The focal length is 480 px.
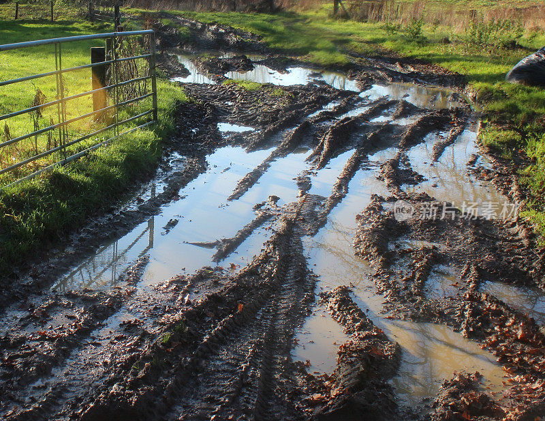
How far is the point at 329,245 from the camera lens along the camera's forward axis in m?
5.94

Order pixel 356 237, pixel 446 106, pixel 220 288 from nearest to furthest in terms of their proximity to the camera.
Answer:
pixel 220 288 < pixel 356 237 < pixel 446 106

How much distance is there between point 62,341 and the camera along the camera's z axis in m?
3.92

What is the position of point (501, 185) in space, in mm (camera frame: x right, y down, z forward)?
(3746, -402, 7898)

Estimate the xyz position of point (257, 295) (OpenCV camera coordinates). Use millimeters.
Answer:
(-144, 840, 4754)

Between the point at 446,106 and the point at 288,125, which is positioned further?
the point at 446,106

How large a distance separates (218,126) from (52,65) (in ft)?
22.4

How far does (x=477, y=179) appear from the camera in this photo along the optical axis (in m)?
8.17

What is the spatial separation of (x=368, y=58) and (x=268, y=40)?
5278 mm

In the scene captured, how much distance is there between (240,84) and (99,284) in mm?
9943

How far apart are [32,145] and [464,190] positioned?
6472 millimetres

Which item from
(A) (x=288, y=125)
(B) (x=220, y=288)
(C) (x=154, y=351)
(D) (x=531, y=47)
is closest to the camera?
(C) (x=154, y=351)

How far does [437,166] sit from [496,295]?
3.95 m

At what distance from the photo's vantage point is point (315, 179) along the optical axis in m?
7.84

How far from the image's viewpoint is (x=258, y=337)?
4176 millimetres

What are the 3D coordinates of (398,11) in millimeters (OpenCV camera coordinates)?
(7034, -11095, 26969)

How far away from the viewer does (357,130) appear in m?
10.4

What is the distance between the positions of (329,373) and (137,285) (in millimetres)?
2144

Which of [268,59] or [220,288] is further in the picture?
[268,59]

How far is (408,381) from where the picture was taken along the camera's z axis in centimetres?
389

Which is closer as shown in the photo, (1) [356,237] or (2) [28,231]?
(2) [28,231]

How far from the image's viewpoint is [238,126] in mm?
10500

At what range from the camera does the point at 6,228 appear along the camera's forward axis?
5117 mm
